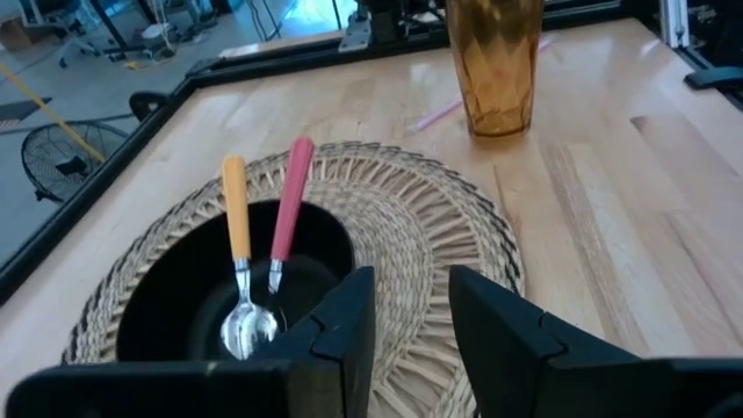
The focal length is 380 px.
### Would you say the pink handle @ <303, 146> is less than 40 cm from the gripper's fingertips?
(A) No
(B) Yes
B

